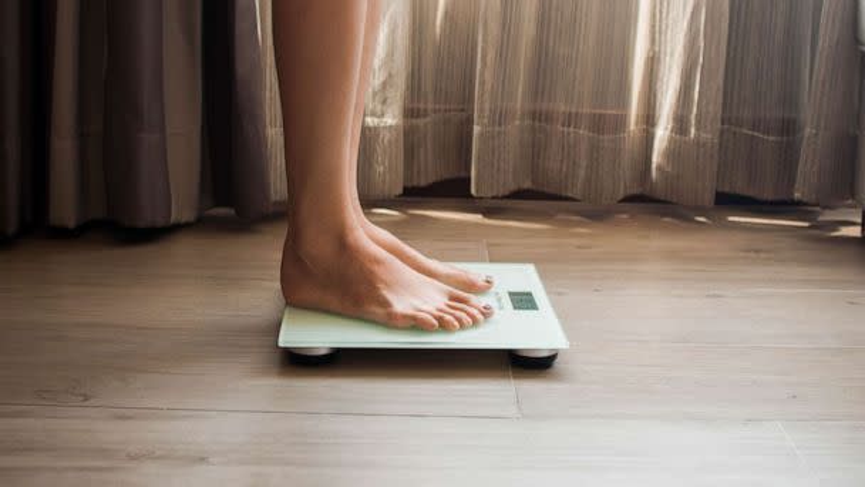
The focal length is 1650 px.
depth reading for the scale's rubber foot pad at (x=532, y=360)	170 centimeters
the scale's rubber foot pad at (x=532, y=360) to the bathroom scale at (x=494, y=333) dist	5 centimeters
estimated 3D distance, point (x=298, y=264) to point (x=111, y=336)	21 centimeters
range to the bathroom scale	171 centimeters
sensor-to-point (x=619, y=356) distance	174 centimeters
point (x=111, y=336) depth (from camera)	177 centimeters
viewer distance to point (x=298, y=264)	178 centimeters
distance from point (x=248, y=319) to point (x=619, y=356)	42 centimeters
